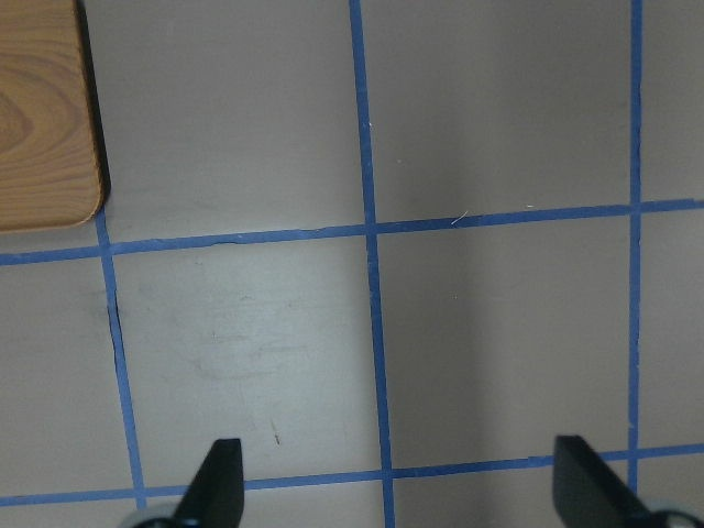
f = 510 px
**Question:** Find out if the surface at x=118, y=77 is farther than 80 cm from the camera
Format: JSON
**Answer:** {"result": false}

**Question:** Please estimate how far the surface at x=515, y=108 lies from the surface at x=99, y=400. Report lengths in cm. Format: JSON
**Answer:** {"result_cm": 46.7}

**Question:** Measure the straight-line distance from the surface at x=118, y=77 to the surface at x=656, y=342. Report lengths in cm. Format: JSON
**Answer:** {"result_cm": 54.4}

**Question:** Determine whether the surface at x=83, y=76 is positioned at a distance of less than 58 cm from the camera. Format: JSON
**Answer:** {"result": true}

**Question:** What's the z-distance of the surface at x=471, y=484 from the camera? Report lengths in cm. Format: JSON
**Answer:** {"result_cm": 49.7}

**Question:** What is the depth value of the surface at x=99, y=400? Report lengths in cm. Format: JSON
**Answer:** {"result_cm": 48.0}

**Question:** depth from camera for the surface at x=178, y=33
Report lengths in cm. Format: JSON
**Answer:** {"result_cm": 43.5}

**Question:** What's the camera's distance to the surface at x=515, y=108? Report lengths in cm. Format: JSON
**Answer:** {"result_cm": 44.7}

